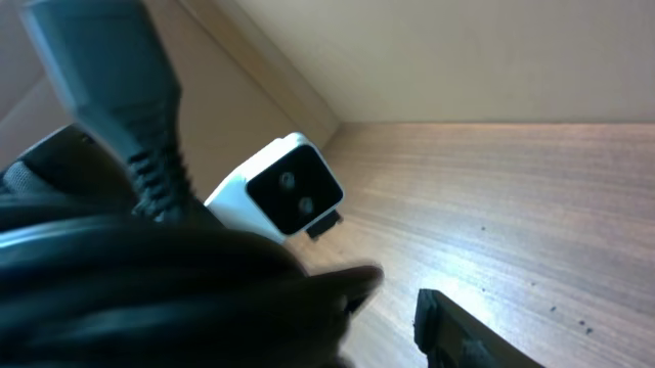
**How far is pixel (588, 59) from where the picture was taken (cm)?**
38.6

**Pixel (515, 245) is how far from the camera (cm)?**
41.4

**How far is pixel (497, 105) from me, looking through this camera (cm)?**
54.4

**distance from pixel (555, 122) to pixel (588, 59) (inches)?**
4.9

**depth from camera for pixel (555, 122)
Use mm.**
492

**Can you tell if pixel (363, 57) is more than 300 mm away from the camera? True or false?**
True

